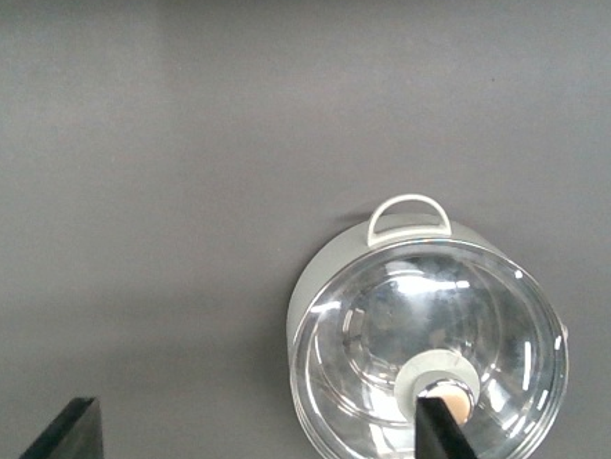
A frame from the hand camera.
Input: Can the camera see the stockpot right now? Answer yes or no.
Output: yes
Input: Tell me how far into the scene the point at (531, 405) sits, measured from the camera. No need to be exact. Reply in plain English.
Output: Its depth is about 20 inches.
Input: Estimate how far from the lens the point at (255, 201) is. No need to be exact. Reply in plain English.
Output: Around 22 inches.
